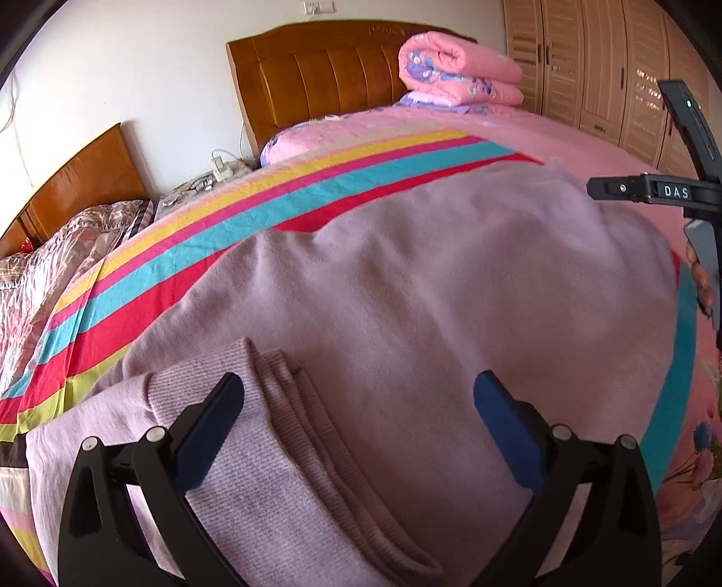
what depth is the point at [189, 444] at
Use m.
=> 0.062 meters
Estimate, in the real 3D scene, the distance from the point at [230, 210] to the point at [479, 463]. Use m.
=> 0.353 meters
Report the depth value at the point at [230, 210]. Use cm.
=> 31.2 centimeters
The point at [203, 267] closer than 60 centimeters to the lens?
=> yes
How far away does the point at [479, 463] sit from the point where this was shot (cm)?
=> 10.3 centimeters
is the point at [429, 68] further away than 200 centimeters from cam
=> no
